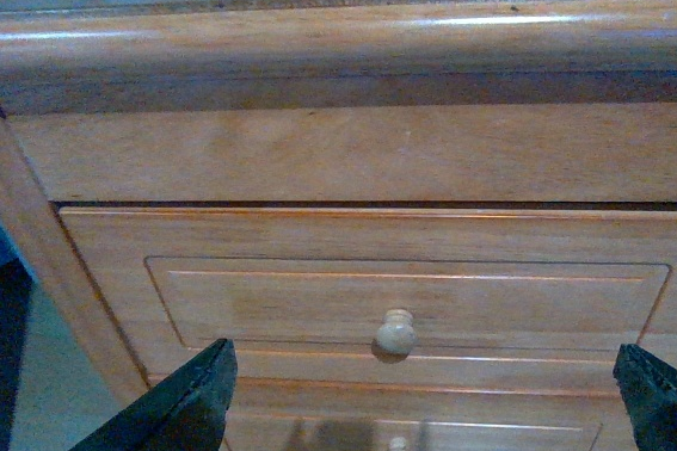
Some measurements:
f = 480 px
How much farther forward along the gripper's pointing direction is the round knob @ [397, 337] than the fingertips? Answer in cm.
The round knob @ [397, 337]: 13.6 centimetres.
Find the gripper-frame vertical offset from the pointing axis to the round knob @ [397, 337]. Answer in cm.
It's 10.5 centimetres down.
